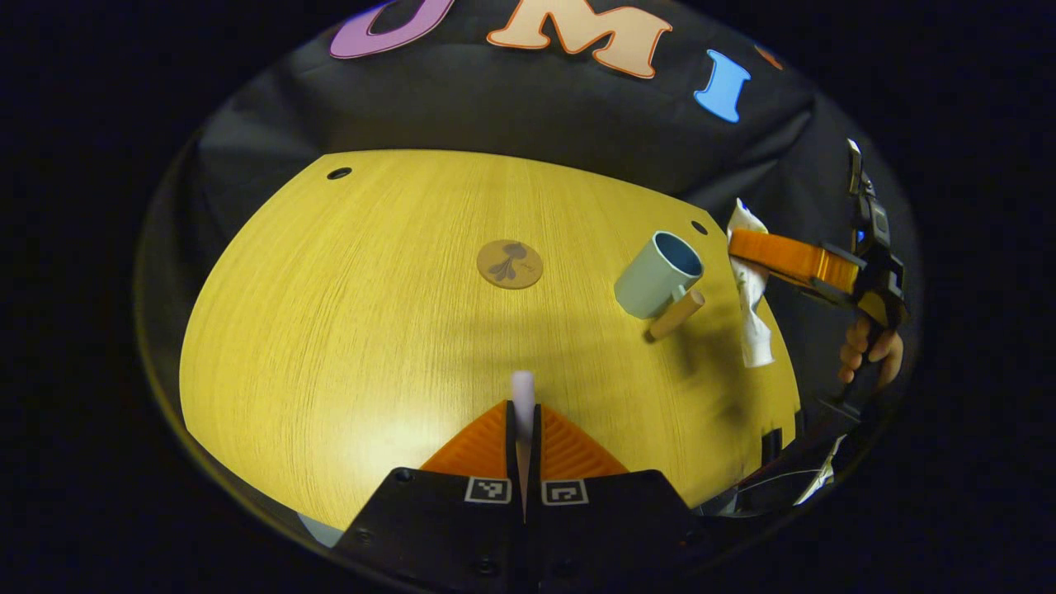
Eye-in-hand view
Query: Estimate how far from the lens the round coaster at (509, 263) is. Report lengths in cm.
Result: 28.0 cm.
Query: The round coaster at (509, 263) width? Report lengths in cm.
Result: 7.3 cm.
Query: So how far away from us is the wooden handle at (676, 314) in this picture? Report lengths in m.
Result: 0.213 m.
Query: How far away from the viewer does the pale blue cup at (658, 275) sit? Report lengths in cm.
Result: 22.7 cm.
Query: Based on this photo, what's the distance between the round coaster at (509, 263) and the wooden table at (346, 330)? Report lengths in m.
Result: 0.181 m.
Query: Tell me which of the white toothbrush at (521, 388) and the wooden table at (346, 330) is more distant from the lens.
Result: The wooden table.
